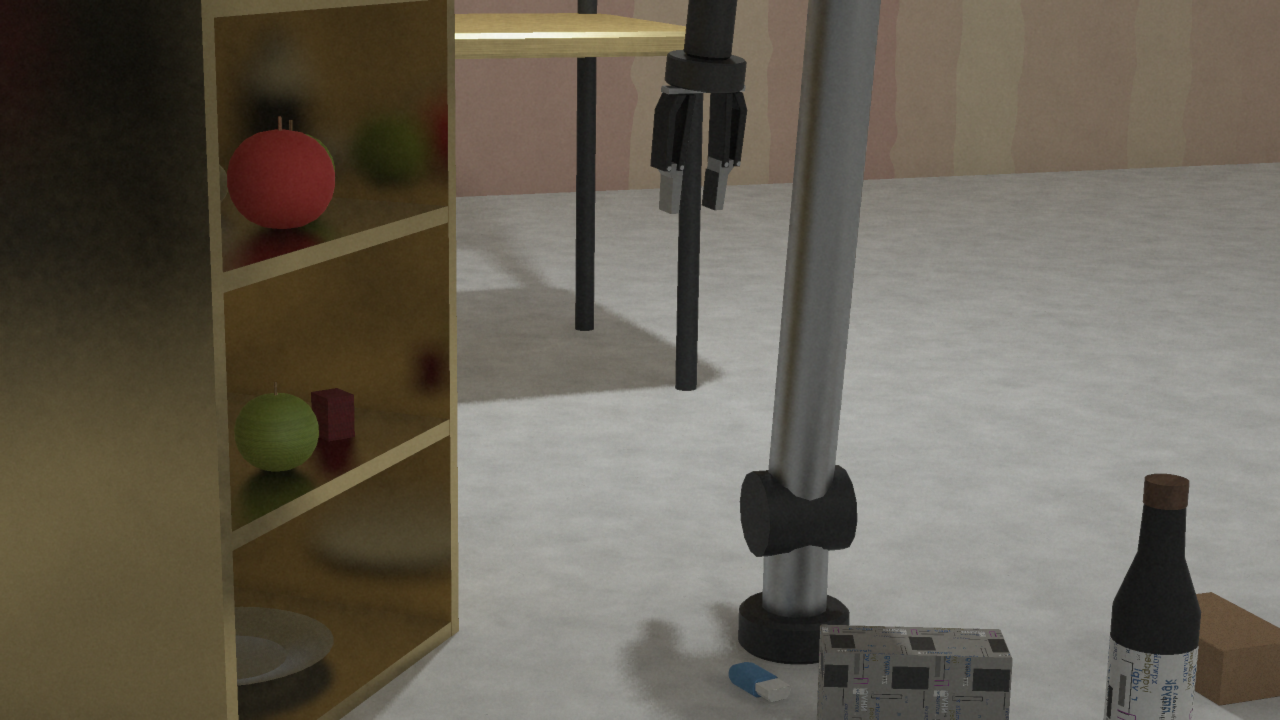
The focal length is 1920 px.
Which is at a greater distance from the camera, the plug at pixel (758,681) or the bottle at pixel (1155,615)?

The plug

The block at pixel (334,413) — depth? Give it in m.

1.52 m

Tell me the distance from the viewpoint to the spot at (391,406). Give it in m.

1.61 m

Kindly provide the distance between the spot at (679,546) and the spot at (465,530). Give it in m.

0.22 m

Tell me if the spot at (465,530) is farther away than the spot at (1176,359). Return a boolean.

False

